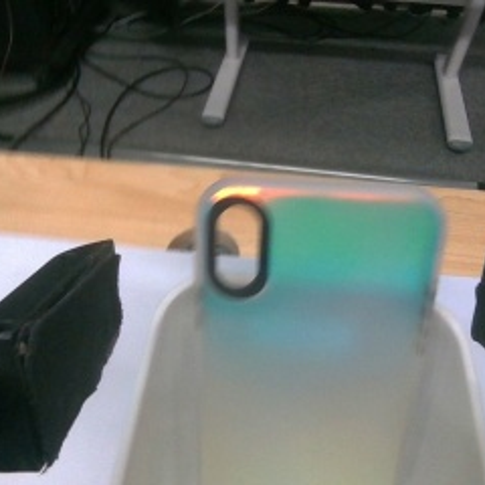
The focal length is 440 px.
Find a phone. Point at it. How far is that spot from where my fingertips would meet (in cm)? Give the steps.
Where the fingertips would meet: pixel (286, 267), depth ≈ 11.2 cm
Phone: pixel (314, 308), depth ≈ 13.8 cm
Ahead = object depth − fingertip depth = 13.8 − 11.2 = 2.6 cm
Right of the fingertips ≈ 1.1 cm
Down from the fingertips ≈ 1.4 cm
Total distance = √(ahead² + right² + down²) = √(2.6² + 1.1² + 1.4²) = 3.2 cm
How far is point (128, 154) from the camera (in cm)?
129.8
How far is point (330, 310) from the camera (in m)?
0.14
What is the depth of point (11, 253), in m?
0.27
